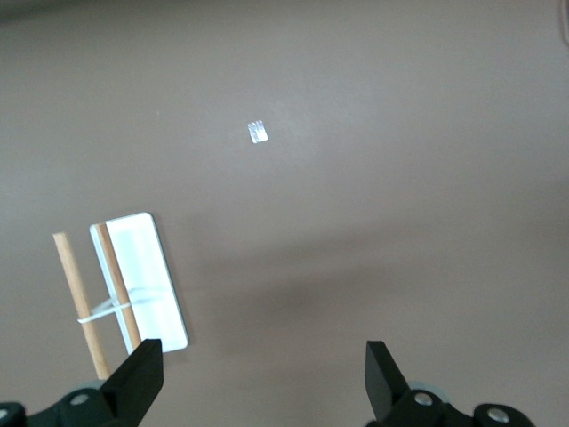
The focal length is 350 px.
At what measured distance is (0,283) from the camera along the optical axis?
59.3cm

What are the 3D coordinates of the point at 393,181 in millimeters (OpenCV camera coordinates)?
(169, -58, 549)

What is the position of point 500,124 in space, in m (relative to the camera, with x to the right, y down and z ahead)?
(0.332, -0.144, 0.533)

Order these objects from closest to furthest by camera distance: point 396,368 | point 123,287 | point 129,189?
point 396,368 → point 123,287 → point 129,189

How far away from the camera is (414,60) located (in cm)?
52.7

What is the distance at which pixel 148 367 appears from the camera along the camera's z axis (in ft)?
0.442

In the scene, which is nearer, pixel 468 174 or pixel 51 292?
pixel 468 174

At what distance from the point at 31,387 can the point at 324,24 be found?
2.617ft

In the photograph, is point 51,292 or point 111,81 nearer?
point 111,81

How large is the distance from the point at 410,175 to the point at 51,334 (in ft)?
2.203

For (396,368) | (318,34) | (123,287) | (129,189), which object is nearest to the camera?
(396,368)

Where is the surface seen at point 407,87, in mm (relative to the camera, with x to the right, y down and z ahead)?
(187, -201, 532)

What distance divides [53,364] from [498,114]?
858mm

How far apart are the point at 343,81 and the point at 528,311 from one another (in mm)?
484

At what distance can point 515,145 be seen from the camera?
21.10 inches

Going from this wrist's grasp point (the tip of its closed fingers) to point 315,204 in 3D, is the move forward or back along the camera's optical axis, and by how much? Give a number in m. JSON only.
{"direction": "forward", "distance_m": 0.394}

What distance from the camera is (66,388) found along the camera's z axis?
2.007 feet

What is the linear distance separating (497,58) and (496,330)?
436 millimetres

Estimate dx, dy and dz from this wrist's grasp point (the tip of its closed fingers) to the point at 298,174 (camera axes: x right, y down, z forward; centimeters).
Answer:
(2.8, -13.0, 38.9)

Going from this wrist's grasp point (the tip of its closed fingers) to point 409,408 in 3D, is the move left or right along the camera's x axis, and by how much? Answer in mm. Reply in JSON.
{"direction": "right", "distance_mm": 46}

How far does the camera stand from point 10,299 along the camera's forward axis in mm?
596

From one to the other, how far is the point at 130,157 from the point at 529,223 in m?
0.655

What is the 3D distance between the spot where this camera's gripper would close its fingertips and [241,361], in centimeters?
47.3

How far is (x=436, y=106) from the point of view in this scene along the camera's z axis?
1.752 ft

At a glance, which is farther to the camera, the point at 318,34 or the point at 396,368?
the point at 318,34

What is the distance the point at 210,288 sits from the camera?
58.0 centimetres

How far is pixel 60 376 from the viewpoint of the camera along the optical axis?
610mm
